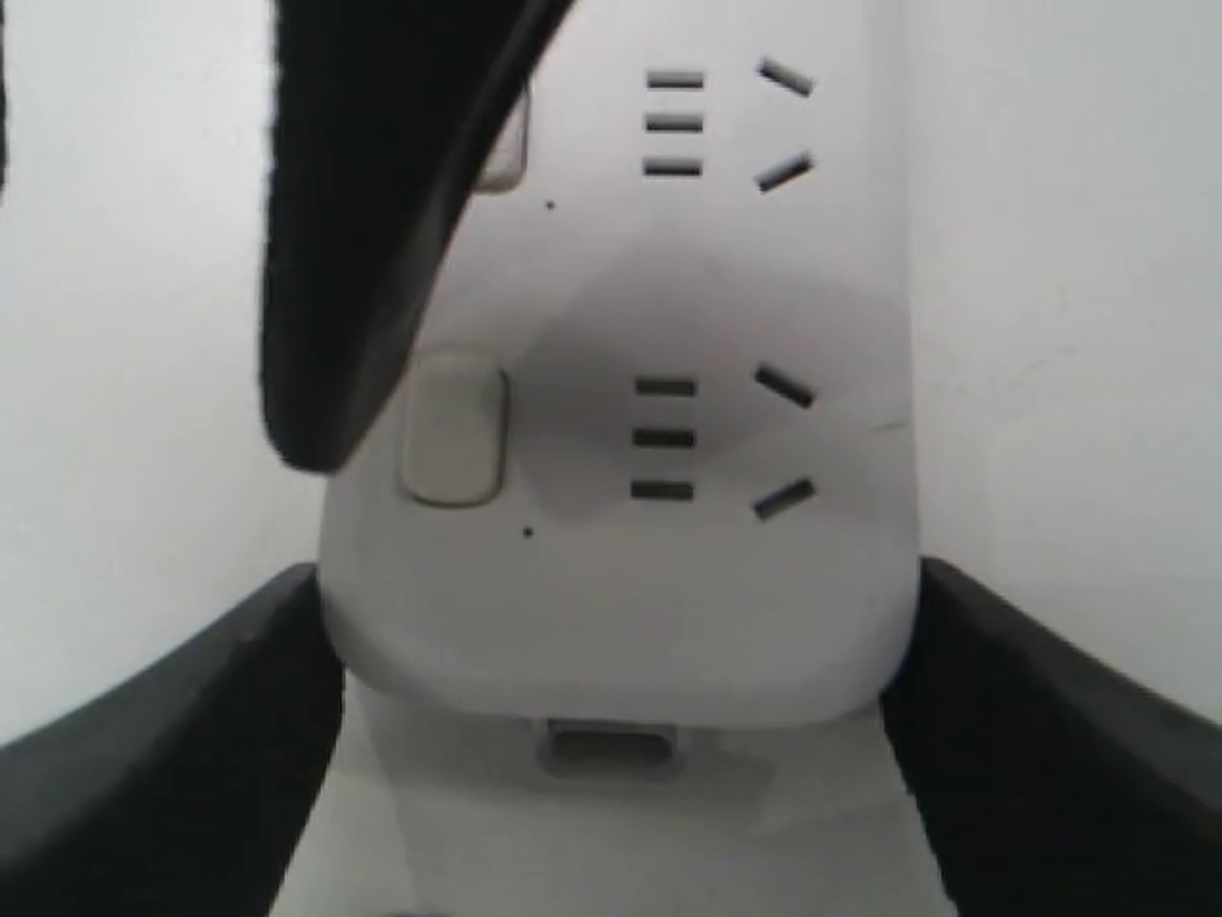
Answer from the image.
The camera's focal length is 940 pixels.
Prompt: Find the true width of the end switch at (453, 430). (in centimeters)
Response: 1.2 cm.

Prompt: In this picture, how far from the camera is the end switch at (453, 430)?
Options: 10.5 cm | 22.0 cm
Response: 10.5 cm

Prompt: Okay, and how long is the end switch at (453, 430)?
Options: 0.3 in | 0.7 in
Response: 0.7 in

